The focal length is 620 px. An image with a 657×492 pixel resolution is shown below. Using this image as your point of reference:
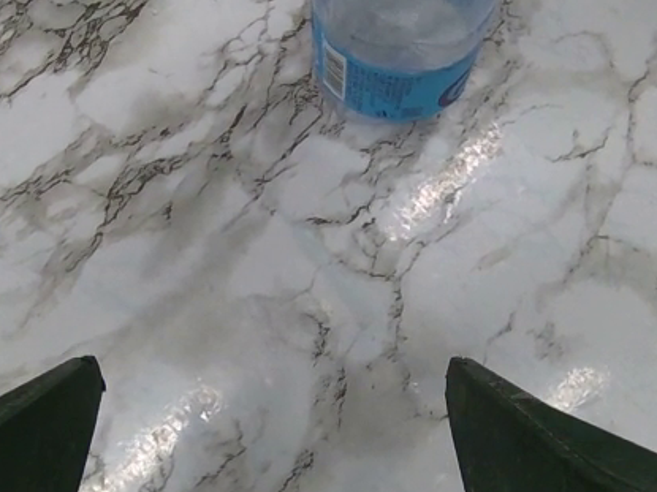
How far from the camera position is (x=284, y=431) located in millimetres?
241

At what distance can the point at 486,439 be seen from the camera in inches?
4.71

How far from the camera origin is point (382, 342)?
0.834ft

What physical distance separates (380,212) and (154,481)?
144 millimetres

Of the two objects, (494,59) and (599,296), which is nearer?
(599,296)

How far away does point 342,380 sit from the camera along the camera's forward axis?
24.9 cm

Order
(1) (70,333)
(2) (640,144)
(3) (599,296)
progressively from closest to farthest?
(1) (70,333) < (3) (599,296) < (2) (640,144)

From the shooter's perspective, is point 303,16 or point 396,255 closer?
point 396,255

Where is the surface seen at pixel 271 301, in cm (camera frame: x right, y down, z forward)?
(-2.4, 2.3, 25.5)

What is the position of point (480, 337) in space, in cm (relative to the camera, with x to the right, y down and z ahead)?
(6.3, 3.8, 25.8)

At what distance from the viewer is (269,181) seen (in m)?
0.27

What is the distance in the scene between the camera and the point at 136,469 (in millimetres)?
232

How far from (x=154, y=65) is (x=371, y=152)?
10.5 centimetres

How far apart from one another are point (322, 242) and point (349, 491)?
10.2 centimetres

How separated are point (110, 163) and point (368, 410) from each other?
5.96 inches

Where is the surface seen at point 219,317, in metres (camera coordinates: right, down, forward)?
(-0.045, 0.029, 0.252)

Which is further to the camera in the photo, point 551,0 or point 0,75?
point 551,0

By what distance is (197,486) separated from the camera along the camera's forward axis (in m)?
0.23

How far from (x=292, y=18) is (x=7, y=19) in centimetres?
13.0

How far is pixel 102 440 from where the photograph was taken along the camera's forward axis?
0.768 ft

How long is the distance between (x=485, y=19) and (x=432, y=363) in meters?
0.13

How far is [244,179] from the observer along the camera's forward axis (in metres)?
0.27

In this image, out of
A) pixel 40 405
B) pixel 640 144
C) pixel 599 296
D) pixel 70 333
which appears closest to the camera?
pixel 40 405
